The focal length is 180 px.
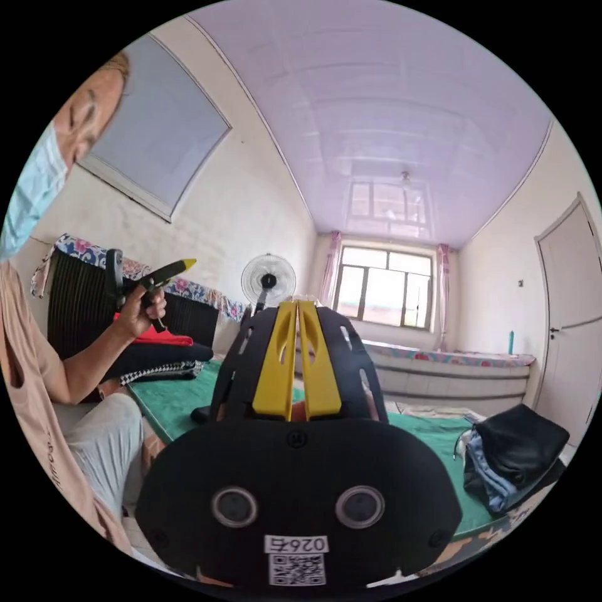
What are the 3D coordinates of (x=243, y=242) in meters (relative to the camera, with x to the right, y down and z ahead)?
(-0.911, -1.027, 2.685)

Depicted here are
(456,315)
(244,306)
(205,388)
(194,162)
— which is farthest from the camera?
(456,315)

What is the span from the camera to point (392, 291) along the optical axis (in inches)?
192.47

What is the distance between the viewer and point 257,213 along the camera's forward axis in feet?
9.411

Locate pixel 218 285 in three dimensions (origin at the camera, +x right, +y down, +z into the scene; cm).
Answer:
(-113.7, -28.9, 231.5)

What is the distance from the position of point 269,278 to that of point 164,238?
130.1 centimetres

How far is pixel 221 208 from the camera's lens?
212.0 centimetres

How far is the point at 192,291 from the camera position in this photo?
1723 millimetres

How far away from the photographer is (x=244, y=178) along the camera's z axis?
7.742 ft

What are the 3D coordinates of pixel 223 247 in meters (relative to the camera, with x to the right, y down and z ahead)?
(-1.087, -0.830, 2.310)

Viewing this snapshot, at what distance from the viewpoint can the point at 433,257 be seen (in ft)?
15.171

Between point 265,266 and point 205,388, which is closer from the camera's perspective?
point 205,388

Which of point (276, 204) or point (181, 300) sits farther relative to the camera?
point (276, 204)

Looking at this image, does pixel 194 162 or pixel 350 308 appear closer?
pixel 194 162

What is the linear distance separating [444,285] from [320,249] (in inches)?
161.82

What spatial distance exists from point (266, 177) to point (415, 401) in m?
4.410

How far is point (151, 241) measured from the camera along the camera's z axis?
133.9cm

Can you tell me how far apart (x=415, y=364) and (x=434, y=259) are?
448.9 centimetres

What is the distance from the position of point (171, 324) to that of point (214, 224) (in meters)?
1.415

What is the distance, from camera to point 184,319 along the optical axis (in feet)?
5.447

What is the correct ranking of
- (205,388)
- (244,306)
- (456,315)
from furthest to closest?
(456,315)
(244,306)
(205,388)

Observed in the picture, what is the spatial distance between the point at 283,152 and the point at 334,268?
3494mm

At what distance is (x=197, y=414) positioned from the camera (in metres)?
0.629
